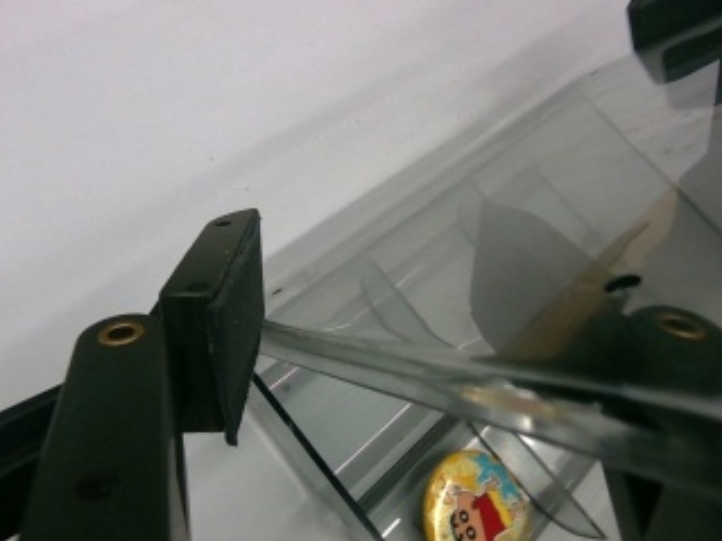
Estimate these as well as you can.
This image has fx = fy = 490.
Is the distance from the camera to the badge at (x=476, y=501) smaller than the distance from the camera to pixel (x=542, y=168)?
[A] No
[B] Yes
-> [B]
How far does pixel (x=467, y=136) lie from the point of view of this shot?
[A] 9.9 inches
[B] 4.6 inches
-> [A]
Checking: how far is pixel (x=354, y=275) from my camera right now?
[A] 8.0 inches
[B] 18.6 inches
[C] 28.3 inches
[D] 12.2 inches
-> [A]
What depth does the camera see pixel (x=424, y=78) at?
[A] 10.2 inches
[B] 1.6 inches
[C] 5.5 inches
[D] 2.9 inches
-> [A]
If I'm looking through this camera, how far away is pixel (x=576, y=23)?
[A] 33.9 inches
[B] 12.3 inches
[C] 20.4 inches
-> [B]
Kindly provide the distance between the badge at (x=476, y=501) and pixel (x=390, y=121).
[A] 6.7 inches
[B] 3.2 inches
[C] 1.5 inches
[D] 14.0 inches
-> [A]
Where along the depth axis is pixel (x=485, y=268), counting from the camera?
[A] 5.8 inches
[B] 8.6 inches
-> [B]
